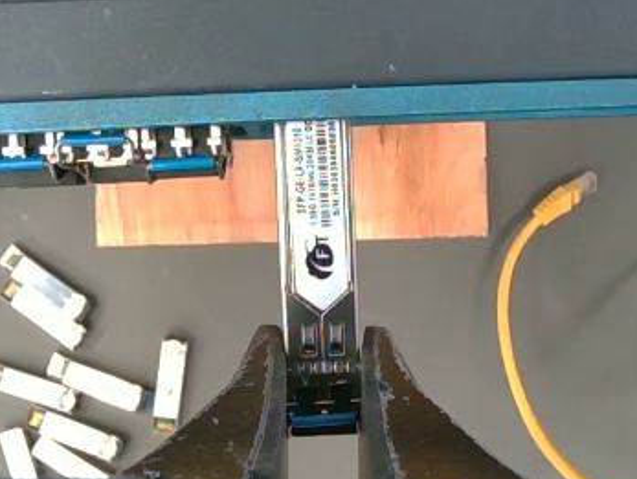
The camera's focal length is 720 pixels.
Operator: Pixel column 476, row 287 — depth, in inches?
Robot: around 16.3 in
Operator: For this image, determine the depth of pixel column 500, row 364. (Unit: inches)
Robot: around 16.4 in
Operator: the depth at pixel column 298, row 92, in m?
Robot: around 0.119 m
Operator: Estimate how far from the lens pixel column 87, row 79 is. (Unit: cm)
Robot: around 11.8 cm
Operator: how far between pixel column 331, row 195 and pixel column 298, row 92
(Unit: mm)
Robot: around 22 mm
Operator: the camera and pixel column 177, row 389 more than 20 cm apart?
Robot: yep
